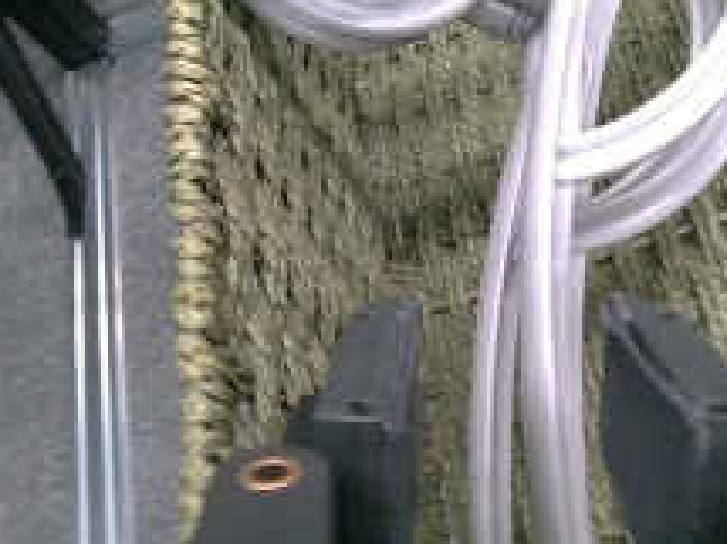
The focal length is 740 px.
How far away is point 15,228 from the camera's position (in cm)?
123.3

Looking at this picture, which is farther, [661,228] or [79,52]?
[79,52]

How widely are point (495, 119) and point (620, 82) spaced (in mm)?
42

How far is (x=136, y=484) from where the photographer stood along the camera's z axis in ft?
3.183

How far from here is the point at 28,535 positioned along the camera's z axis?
99.8 cm

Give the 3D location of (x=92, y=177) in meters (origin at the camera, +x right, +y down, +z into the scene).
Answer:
(-0.423, -0.148, 1.217)

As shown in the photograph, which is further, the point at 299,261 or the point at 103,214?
the point at 103,214

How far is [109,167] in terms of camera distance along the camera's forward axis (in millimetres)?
1213

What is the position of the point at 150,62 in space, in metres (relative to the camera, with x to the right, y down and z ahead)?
(-0.347, -0.344, 1.274)

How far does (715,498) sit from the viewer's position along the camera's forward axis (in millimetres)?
72

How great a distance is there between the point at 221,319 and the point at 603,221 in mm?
92

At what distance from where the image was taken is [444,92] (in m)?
0.258

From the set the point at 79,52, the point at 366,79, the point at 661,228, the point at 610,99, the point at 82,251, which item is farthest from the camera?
the point at 79,52

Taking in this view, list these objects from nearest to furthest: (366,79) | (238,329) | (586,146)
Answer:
(238,329)
(586,146)
(366,79)

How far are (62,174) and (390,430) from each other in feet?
3.935

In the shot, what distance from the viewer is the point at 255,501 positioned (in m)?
0.068

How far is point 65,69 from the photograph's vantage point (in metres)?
1.307

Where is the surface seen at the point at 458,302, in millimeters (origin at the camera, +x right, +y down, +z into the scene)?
(30, 10, 225)

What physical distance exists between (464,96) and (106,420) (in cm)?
90.1

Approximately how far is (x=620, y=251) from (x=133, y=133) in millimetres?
1122

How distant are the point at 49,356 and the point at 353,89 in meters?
0.969

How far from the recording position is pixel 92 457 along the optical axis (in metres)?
1.010

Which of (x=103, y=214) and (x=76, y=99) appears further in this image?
(x=76, y=99)
